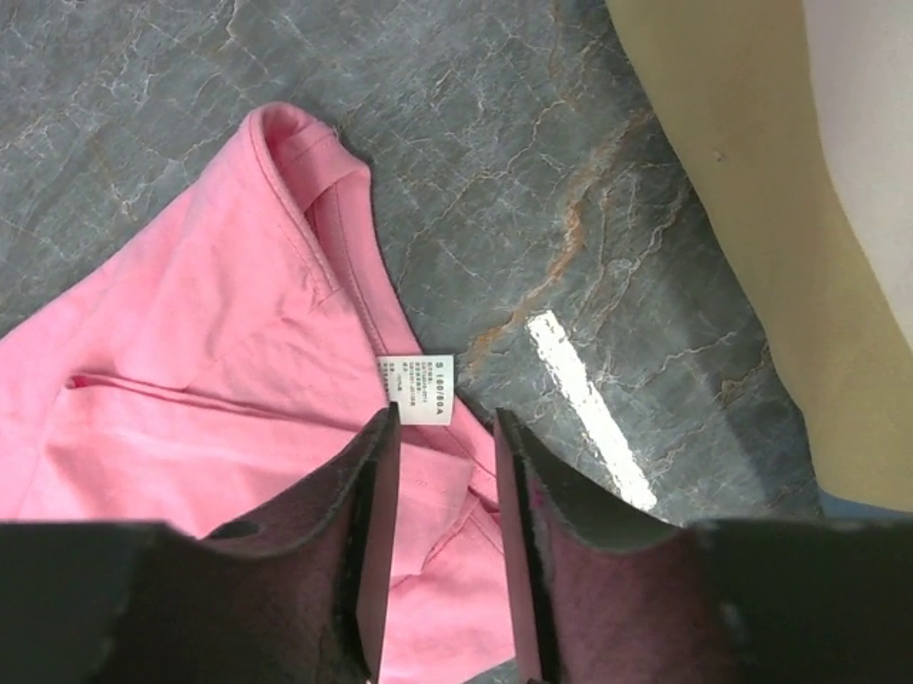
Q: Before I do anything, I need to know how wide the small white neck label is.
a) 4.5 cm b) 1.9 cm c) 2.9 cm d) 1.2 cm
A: c)
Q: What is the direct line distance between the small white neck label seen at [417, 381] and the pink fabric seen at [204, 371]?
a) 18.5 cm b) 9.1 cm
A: b)
